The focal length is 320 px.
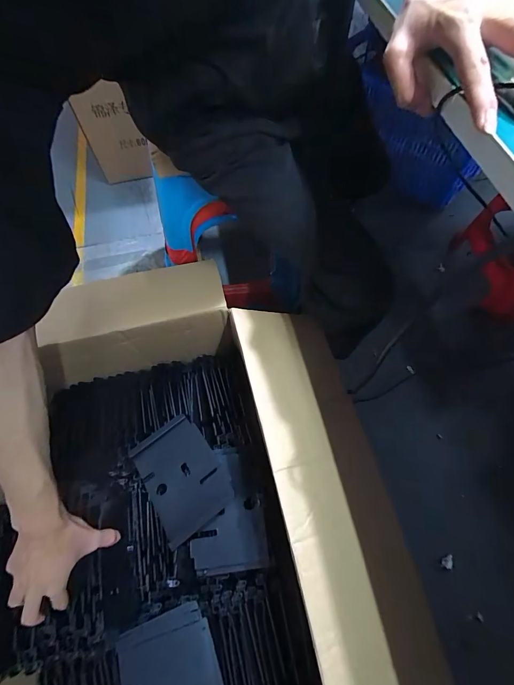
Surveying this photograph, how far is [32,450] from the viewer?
1.035 feet

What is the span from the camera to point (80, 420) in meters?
0.614

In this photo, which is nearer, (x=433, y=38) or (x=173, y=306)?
(x=433, y=38)

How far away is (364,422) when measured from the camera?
97.8 centimetres

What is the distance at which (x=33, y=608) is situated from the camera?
0.379m

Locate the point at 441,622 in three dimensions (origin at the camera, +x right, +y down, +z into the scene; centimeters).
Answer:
(41.8, 63.3, 73.0)

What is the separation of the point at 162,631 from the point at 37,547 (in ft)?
0.814

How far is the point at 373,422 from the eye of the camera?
0.967 m

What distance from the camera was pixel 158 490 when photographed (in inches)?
21.32

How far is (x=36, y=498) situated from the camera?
326 millimetres

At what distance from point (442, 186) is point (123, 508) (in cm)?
133.4

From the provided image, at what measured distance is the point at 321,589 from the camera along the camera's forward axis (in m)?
0.376

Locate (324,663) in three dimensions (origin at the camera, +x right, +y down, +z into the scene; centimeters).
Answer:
(7.2, 34.4, 34.5)

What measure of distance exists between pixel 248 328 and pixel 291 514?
27.0cm

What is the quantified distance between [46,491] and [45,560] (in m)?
0.090

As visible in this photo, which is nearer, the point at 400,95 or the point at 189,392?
the point at 400,95

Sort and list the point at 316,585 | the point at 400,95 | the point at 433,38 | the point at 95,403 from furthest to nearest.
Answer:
1. the point at 95,403
2. the point at 316,585
3. the point at 400,95
4. the point at 433,38

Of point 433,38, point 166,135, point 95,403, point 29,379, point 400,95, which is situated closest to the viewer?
point 433,38

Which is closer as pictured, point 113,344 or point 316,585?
point 316,585

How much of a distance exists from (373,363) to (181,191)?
0.713 metres

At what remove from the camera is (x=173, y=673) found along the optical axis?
1.492 ft

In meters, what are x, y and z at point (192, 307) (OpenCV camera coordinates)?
(-0.110, -0.060, 0.550)
